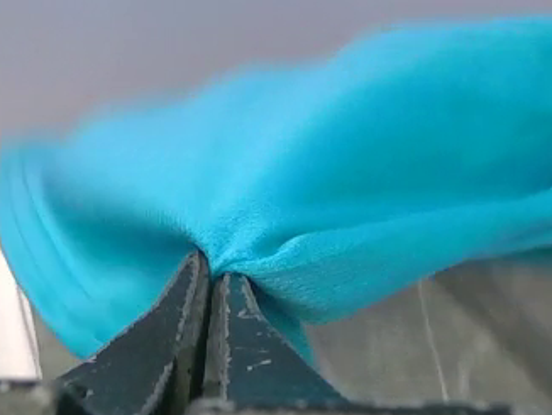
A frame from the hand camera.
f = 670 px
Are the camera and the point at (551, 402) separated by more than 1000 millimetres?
no
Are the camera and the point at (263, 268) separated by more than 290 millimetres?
no
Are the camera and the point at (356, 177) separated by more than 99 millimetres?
yes
